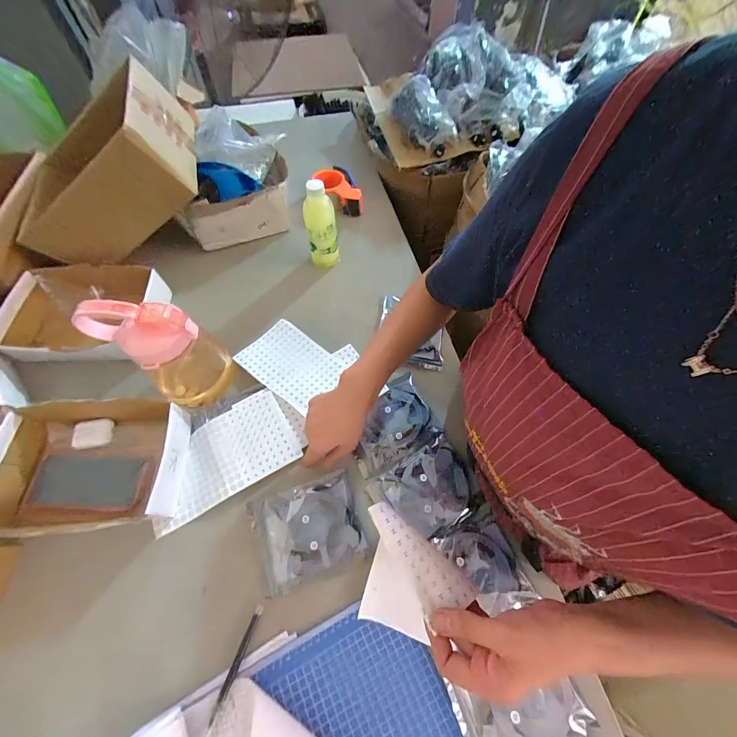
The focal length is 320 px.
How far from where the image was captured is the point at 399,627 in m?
0.39

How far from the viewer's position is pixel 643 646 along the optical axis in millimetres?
256

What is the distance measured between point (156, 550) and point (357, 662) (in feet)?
1.00

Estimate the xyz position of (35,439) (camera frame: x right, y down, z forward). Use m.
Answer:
(-0.503, 0.107, 0.485)

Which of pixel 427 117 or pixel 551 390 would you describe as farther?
pixel 427 117

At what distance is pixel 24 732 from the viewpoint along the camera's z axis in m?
0.36

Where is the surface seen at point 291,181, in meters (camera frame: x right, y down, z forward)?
(-0.164, -0.396, 0.680)

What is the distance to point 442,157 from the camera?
2.482 ft

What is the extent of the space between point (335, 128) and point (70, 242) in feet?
2.64

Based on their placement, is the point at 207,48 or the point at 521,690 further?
the point at 207,48

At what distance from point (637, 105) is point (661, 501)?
0.773ft

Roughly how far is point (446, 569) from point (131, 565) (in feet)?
1.36

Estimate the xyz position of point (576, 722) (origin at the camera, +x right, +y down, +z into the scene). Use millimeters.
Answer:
(238, 405, 368)

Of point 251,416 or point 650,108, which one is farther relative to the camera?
point 251,416

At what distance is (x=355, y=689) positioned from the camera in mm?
384

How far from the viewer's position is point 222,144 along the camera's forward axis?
0.68 meters

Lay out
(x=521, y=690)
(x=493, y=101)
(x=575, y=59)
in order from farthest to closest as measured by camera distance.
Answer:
(x=575, y=59) > (x=493, y=101) > (x=521, y=690)

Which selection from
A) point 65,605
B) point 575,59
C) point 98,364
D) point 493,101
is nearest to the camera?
point 65,605

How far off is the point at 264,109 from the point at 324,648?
5.379ft

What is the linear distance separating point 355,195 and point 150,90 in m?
0.41

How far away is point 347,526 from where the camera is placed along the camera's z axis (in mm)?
461

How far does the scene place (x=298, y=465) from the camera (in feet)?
1.65

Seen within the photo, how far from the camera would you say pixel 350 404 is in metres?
0.43
